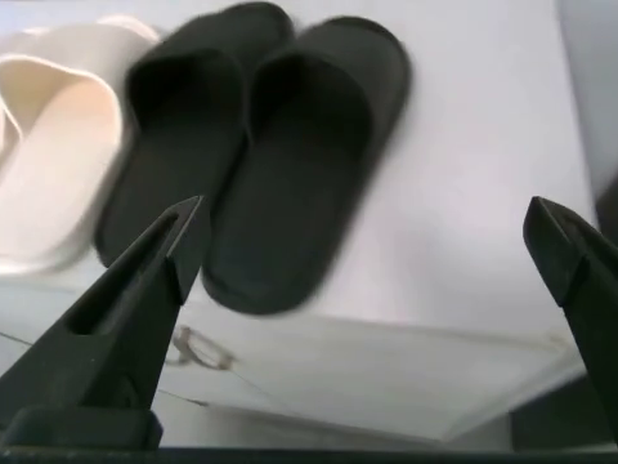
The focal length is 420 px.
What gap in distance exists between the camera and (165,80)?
0.337 meters

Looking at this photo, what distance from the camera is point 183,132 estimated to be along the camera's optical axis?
1.065ft

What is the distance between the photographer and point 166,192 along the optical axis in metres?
0.307

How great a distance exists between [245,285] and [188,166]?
0.342ft

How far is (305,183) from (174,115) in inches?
4.99

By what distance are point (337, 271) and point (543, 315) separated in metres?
0.125

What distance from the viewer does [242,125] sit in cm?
30.8

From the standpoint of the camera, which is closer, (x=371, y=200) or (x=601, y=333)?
(x=601, y=333)

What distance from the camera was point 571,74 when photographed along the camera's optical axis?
33.0 centimetres

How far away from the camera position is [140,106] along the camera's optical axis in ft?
1.094

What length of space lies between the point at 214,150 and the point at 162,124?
0.054 meters

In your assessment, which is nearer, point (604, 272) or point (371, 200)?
point (604, 272)

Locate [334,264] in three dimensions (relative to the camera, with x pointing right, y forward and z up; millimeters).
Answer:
(17, 278, -22)

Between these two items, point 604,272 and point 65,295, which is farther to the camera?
point 65,295

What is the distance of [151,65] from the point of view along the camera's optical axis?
0.319m

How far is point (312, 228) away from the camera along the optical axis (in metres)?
0.273

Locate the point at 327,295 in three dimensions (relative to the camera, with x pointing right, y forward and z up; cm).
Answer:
(1.2, 26.4, -4.0)
